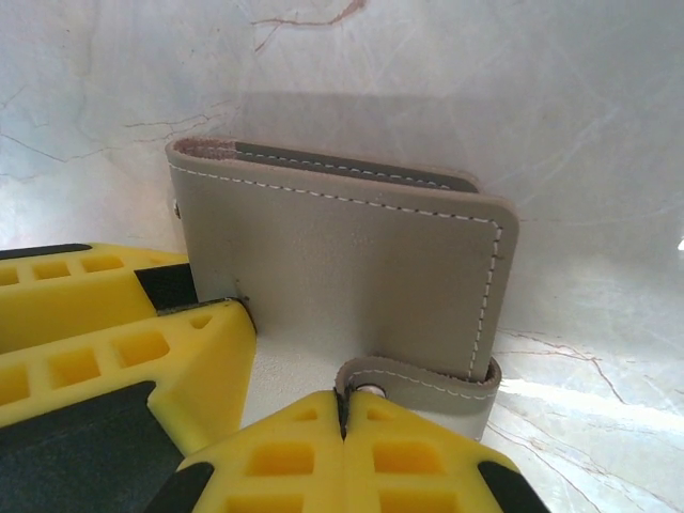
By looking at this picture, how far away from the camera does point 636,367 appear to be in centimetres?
9.0

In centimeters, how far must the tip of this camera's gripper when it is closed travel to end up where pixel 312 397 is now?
1.2

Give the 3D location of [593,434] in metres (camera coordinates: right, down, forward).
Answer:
(0.064, 0.044, 0.104)

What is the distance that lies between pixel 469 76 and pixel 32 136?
0.139m

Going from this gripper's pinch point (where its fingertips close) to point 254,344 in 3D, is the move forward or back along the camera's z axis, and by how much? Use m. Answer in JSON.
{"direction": "forward", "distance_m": 0.019}

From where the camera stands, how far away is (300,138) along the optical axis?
9.6cm

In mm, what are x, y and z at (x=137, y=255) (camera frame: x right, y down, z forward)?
(-58, -1, 121)

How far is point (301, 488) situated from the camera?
0.186ft

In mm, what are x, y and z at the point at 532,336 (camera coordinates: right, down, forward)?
(45, 18, 97)

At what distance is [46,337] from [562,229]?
12.1 centimetres

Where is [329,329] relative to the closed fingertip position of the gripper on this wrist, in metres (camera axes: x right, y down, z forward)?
(-0.003, -0.018, 0.006)

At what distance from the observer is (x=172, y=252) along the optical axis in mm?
138

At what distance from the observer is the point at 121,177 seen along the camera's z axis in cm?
12.9

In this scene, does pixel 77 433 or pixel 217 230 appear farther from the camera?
pixel 217 230

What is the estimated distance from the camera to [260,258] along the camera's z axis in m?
0.097

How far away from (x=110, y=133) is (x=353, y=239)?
8.6 centimetres

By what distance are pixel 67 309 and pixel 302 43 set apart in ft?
0.279

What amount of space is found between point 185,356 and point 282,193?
0.038m

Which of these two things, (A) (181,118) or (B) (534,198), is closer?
(B) (534,198)

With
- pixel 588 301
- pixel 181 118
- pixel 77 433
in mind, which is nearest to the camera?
pixel 77 433

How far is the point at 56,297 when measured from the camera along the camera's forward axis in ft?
0.336

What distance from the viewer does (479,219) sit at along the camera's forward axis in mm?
70

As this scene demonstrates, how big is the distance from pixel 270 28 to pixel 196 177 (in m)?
0.035

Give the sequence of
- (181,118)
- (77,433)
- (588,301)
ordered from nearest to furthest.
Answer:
(77,433)
(588,301)
(181,118)

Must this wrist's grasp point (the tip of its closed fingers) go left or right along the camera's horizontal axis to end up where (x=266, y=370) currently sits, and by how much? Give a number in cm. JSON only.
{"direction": "left", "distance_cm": 2.2}

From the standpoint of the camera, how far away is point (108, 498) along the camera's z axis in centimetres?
7.4
